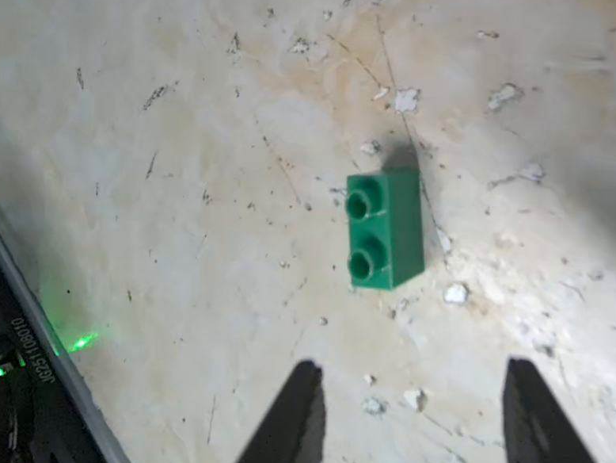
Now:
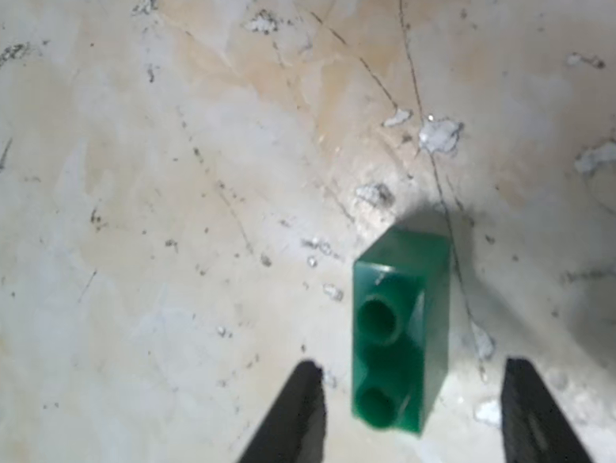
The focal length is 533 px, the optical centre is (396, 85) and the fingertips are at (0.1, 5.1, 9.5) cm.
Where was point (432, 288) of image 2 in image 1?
[394, 187]
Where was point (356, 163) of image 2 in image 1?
[359, 128]
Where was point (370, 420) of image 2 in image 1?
[357, 281]
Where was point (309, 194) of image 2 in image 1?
[333, 155]
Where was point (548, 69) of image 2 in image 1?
[466, 44]
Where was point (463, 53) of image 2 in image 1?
[416, 43]
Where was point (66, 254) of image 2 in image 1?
[187, 225]
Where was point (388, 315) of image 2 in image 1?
[362, 203]
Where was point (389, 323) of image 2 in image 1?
[363, 207]
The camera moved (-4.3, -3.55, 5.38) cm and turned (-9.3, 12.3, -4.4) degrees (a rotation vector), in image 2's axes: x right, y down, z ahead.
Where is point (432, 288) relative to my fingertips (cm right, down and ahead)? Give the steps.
Match in image 1: (394, 187)
Lens distortion: small
With the camera's turn undone = (394, 187) rotated by (9.3, -12.3, 4.4) degrees = (274, 96)
Disparity in y = 96 - 288 = -192 px
Pixels from centre = 96 - 85 = 11 px
Depth = (focal length × move down - pixels from centre × move ahead) / disparity = (533 × (-3.55) - 11 × 5.38) / (-192) = (-1892.15 - 59.18) / (-192) = -1951.33 / (-192) = 10.2 cm
Right of the camera ≈ 0.7 cm
Down from the camera ≈ 3.6 cm
From the fingertips = (right, down, depth) - fingertips = (0.7, 3.6, 10.2) - (0.1, 5.1, 9.5) = (0.6, -1.5, 0.7) cm
Would closing now pinch that exact spot? maybe
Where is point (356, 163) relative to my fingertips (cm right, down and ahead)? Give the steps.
Match in image 1: (359, 128)
Lens distortion: small
With the camera's turn undone = (359, 128) rotated by (9.3, -12.3, 4.4) degrees = (240, 33)
Disparity in y = 33 - 163 = -130 px
Pixels from centre = 33 - 85 = -52 px
Depth = (focal length × move down - pixels from centre × move ahead) / disparity = (533 × (-3.55) - (-52) × 5.38) / (-130) = (-1892.15 - (-279.76)) / (-130) = -1612.39 / (-130) = 12.4 cm
Right of the camera = (x - centre x) × depth / focal length = (356 - 396) × 12.4 / 533 = -0.9 cm
Down from the camera = (y - centre y) × depth / focal length = (163 - 85) × 12.4 / 533 = 1.8 cm
From the fingertips = (right, down, depth) - fingertips = (-0.9, 1.8, 12.4) - (0.1, 5.1, 9.5) = (-1.0, -3.3, 2.9) cm
Would closing now pinch that exact spot? no
